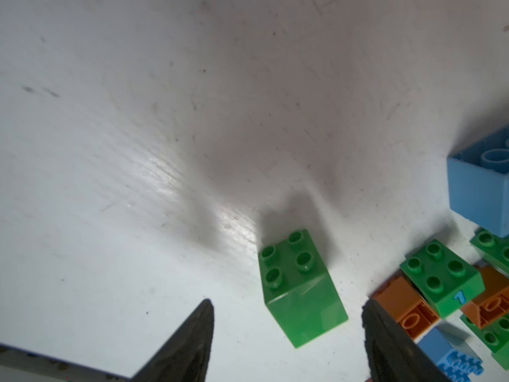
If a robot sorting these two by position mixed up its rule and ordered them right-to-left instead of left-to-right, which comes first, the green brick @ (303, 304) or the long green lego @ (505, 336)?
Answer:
the long green lego
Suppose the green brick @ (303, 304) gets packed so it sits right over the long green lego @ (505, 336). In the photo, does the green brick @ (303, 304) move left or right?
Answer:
right
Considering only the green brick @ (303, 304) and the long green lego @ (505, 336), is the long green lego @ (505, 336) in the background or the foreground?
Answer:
the background
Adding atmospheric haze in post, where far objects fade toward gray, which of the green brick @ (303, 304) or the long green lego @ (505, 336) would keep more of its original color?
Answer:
the green brick
